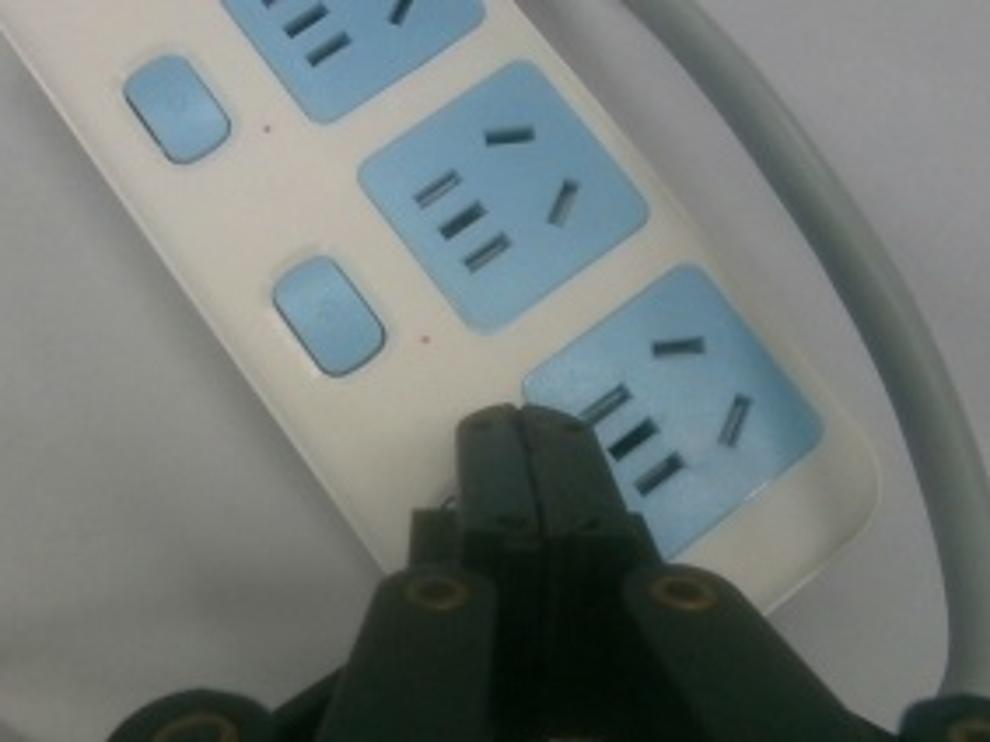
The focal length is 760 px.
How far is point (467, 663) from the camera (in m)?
0.062
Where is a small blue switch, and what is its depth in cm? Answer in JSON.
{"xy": [176, 106], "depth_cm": 11.9}
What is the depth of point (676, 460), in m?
0.112
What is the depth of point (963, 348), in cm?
14.7
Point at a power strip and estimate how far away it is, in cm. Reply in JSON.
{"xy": [428, 243], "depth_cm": 11.6}
